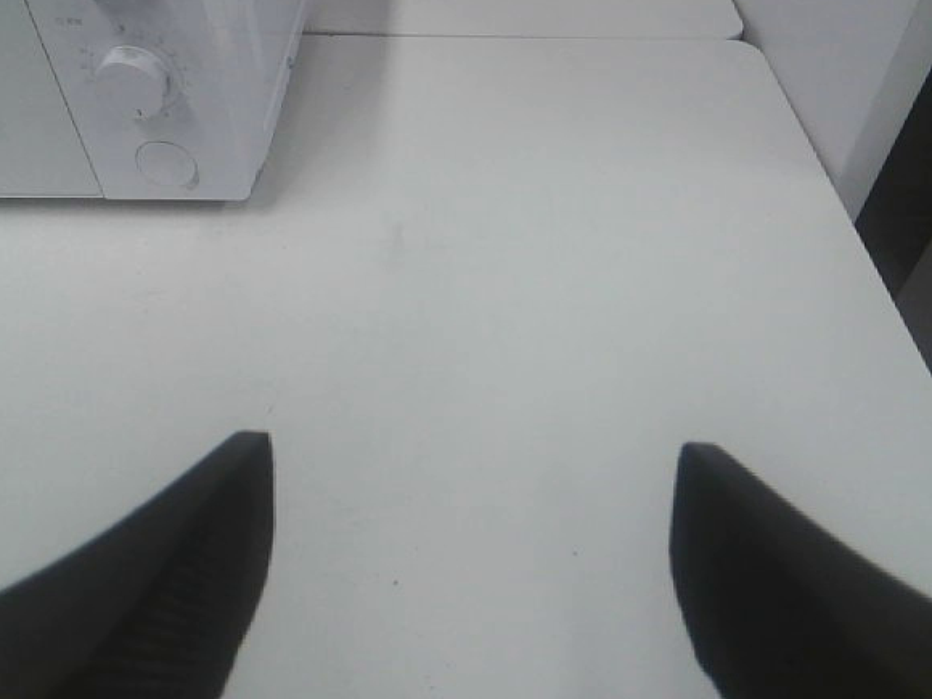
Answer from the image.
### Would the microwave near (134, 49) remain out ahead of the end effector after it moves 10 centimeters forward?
Yes.

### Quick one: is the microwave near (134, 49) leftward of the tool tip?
Yes.

